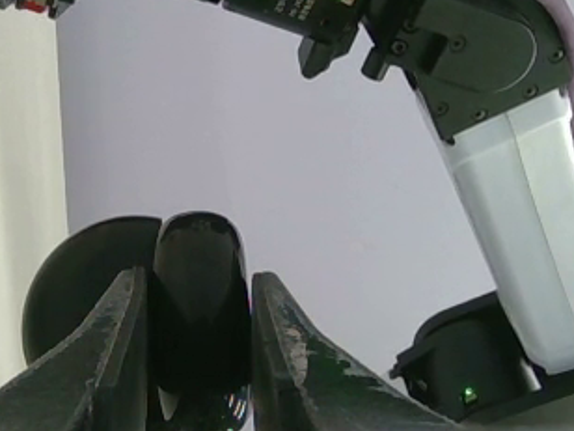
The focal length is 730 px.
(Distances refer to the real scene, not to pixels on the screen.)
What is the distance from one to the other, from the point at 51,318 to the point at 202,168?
2.192 ft

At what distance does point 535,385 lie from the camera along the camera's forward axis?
43.1 centimetres

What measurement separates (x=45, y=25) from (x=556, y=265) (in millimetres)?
504

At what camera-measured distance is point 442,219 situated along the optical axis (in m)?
0.844

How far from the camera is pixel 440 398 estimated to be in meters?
0.449

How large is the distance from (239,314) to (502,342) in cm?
33.8

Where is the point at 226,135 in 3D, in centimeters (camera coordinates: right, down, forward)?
(-6.8, -8.9, 80.5)

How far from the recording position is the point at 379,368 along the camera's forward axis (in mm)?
873

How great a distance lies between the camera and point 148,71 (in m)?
0.784

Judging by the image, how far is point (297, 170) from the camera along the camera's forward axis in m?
0.820

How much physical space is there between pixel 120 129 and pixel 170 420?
2.241 feet

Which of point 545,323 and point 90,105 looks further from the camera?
point 90,105

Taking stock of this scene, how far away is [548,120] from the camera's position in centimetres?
31.8

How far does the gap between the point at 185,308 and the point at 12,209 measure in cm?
43.0

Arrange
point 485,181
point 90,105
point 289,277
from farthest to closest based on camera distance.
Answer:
1. point 289,277
2. point 90,105
3. point 485,181

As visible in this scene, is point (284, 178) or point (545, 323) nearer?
point (545, 323)

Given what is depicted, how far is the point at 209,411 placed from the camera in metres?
0.140

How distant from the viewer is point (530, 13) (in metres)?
0.288

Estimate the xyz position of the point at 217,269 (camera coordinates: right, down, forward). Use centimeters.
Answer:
(-1.4, 1.1, 14.3)

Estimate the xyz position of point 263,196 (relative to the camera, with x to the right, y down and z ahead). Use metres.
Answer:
(-0.028, -0.021, 0.822)

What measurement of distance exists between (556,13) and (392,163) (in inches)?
21.14

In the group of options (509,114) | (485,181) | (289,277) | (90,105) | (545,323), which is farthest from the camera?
(289,277)
